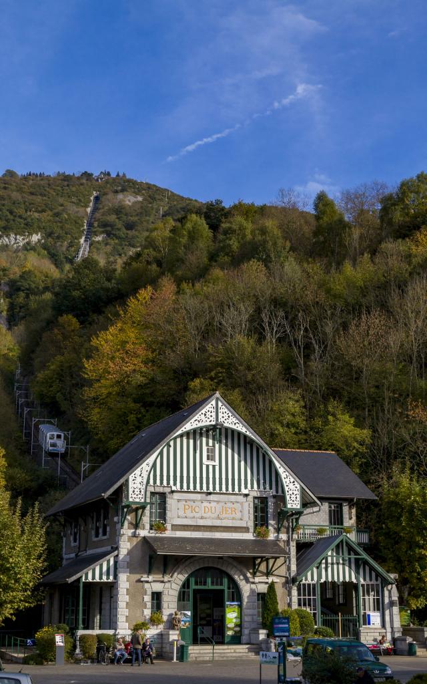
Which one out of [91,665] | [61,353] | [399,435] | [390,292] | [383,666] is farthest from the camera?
[61,353]

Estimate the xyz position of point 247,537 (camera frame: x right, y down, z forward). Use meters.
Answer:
(1.41, 7.99, 32.22)

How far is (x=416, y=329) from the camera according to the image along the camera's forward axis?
48.0m

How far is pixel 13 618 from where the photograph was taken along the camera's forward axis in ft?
103

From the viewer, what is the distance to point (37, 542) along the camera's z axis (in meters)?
32.3

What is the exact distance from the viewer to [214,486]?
32.2 meters

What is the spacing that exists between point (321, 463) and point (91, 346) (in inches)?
1454

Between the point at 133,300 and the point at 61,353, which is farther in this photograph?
the point at 61,353

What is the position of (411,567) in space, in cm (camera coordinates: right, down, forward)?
(900, 1021, 3569)

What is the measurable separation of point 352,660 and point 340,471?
2344 cm

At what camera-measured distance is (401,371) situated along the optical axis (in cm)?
4772

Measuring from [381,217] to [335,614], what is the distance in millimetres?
38897

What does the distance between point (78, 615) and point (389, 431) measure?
2169 centimetres

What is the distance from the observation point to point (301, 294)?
55.8m

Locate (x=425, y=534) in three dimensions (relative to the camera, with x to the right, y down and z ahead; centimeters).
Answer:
(949, 859, 3525)

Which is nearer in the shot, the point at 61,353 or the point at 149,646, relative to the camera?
the point at 149,646

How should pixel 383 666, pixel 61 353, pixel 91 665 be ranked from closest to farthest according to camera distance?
pixel 383 666
pixel 91 665
pixel 61 353

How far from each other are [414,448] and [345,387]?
23.4ft

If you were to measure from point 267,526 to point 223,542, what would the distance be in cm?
226

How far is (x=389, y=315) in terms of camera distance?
5225cm

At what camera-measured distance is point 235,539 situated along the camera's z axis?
1255 inches

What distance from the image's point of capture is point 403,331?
4794cm

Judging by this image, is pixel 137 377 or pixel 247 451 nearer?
pixel 247 451
